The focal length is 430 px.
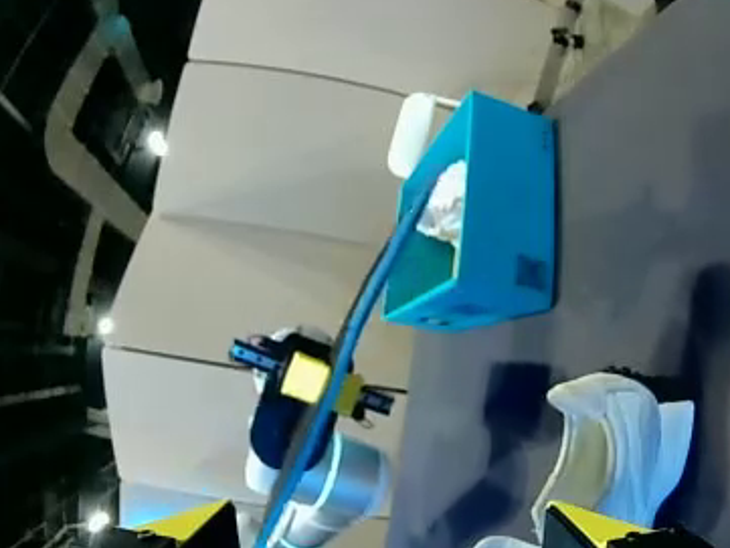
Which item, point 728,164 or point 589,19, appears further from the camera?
point 589,19

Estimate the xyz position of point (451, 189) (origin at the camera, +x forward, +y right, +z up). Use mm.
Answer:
(685, 140, 143)

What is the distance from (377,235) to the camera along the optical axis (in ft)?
7.030

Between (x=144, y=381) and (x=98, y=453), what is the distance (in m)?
5.428

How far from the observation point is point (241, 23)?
71.69 inches

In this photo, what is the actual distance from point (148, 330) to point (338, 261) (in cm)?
93.6

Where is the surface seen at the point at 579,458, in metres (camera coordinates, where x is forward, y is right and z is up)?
(0.306, 0.184, -0.152)

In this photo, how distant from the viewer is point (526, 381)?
53.5 cm

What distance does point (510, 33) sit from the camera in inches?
76.09

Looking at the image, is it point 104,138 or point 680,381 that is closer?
point 680,381

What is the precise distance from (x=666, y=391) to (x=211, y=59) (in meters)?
2.239

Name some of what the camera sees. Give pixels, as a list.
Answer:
- sneaker [607,445]

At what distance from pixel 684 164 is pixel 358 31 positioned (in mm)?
1953

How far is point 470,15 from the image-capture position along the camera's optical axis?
1.889m

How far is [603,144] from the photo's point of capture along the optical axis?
1.512 feet

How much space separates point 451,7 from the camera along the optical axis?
1.869m

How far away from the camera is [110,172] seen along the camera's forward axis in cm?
477.2

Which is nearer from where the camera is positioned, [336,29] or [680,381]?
[680,381]
